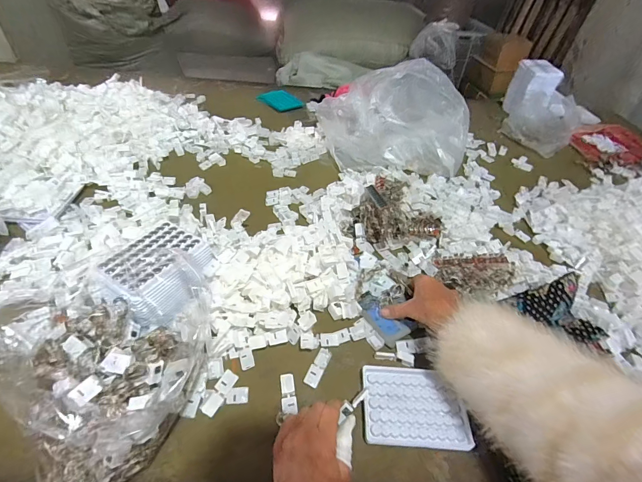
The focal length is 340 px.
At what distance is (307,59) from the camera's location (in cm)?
209.6

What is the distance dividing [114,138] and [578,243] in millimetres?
1046

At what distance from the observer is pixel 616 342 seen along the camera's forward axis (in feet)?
1.719

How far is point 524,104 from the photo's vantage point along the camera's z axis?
108.4 cm

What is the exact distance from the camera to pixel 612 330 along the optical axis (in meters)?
0.531

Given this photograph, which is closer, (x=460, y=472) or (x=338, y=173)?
(x=460, y=472)

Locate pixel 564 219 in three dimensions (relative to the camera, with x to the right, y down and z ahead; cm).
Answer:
(52.1, -4.6, 72.3)

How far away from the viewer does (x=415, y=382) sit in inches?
18.03

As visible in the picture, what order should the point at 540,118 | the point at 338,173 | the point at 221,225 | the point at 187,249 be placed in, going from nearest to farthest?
the point at 187,249 < the point at 221,225 < the point at 338,173 < the point at 540,118

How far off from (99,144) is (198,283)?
0.530 meters

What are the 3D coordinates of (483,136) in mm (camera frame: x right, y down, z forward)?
(498, -321, 1038)

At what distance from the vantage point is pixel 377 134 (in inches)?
35.59

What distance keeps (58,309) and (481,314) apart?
0.588 meters

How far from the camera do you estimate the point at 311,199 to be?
2.445ft

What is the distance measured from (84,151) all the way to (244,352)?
0.621 metres

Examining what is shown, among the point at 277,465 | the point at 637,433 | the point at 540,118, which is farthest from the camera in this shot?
the point at 540,118

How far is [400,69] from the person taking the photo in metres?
0.932

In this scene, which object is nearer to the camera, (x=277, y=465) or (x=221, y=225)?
(x=277, y=465)

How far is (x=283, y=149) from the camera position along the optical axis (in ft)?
2.922

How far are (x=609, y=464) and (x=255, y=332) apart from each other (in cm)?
40.2

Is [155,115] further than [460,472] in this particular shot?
Yes

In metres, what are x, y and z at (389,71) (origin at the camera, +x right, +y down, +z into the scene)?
(0.193, -0.478, 0.953)

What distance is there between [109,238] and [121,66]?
1.956 meters
